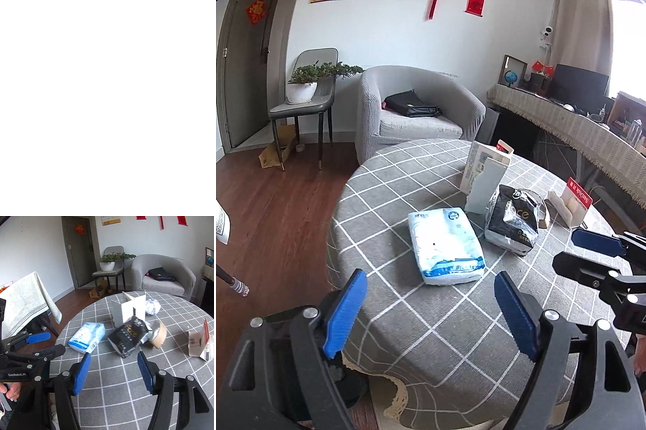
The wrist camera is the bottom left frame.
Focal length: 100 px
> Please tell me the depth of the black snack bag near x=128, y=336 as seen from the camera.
0.176 m.
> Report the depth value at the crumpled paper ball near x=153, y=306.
0.235 m.
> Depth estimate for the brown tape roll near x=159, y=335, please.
0.158 m.
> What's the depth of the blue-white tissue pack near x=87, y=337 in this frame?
0.208 m.
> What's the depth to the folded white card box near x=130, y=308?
0.191 m.
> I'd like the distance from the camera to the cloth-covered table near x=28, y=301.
0.495 m.
